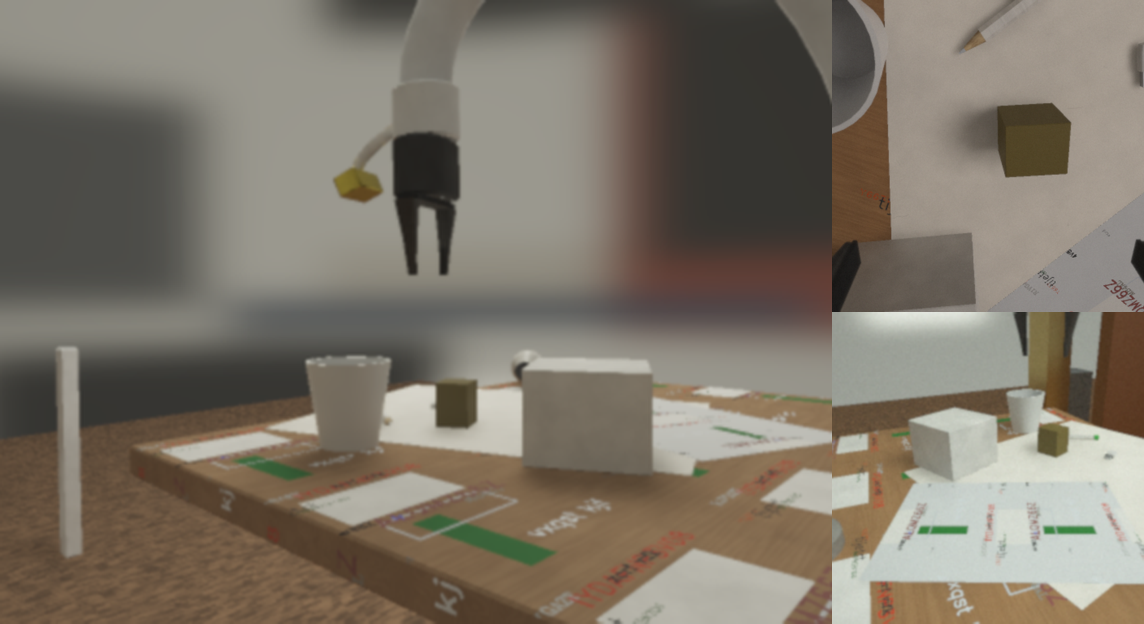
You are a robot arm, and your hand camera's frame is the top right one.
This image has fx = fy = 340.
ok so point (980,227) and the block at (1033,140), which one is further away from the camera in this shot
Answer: point (980,227)
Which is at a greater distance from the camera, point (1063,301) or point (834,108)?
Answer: point (1063,301)
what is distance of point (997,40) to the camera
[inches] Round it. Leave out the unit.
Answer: 10
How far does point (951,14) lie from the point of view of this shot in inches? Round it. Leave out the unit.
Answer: 9
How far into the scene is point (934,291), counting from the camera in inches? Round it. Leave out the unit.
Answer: 10
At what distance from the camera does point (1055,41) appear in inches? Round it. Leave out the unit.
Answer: 10
